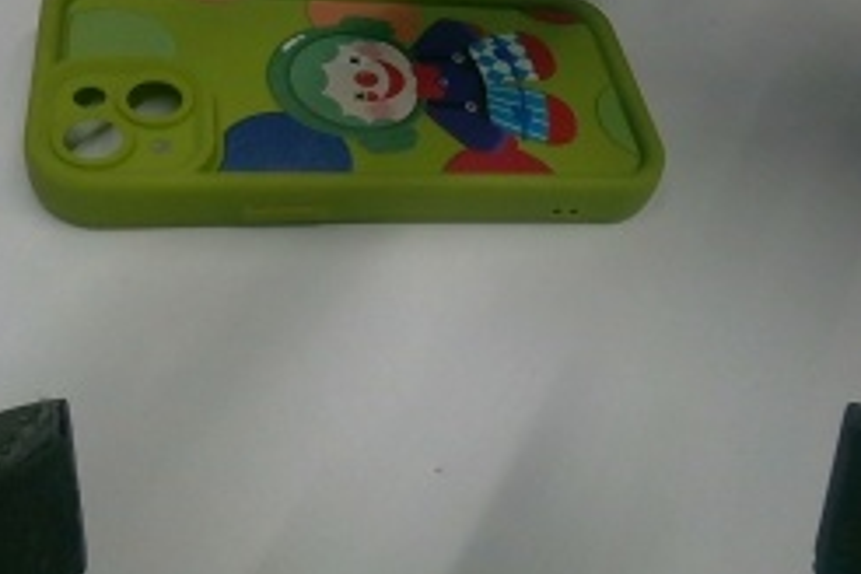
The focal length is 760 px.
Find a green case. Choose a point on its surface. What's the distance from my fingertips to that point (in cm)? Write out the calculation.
Where the fingertips would meet: pixel (449, 392), depth ≈ 11.2 cm
Green case: pixel (253, 99), depth ≈ 18.0 cm
Forward = object depth - fingertip depth = 18.0 - 11.2 = 6.8 cm
Right of the fingertips ≈ -4.0 cm
Down from the fingertips ≈ -6.8 cm
Distance = sqrt(forward^2 + right^2 + down^2) = sqrt(6.8^2 + (-4.0)^2 + (-6.8)^2) = 10.4 cm
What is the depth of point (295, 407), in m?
0.154
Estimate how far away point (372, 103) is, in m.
0.185
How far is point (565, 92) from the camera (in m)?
0.198
